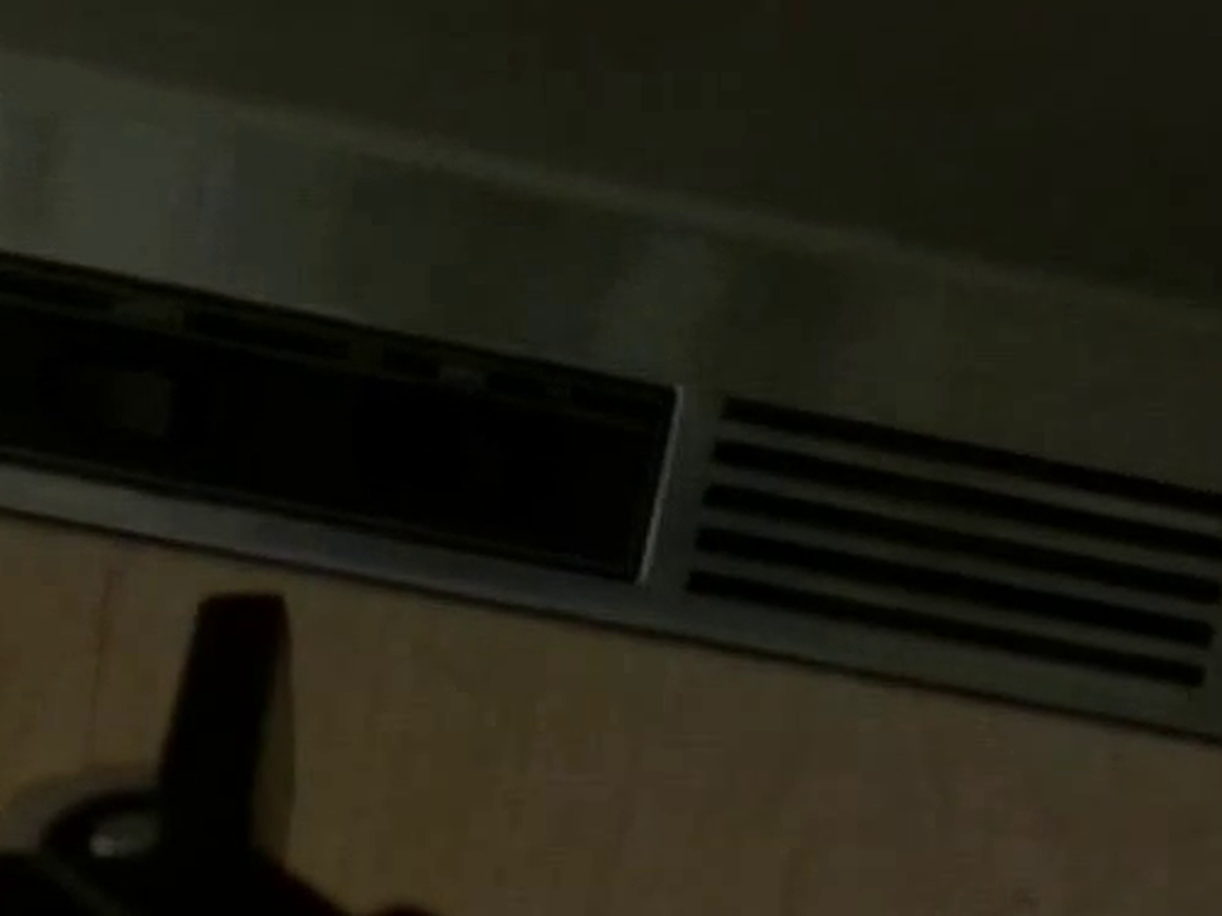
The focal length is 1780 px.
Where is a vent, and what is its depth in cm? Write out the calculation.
Position in the image: (878, 530)
Edges: (943, 647), (982, 447)
Apparent size = √((982 - 943)² + (647 - 447)²) = 204 px
Actual size ≈ 3.1 cm
Depth = focal length · actual size / apparent size = 1780 · 3.1 / 204 = 27.0 cm
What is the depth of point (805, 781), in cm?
27.1
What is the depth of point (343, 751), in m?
0.27
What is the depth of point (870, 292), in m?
0.26
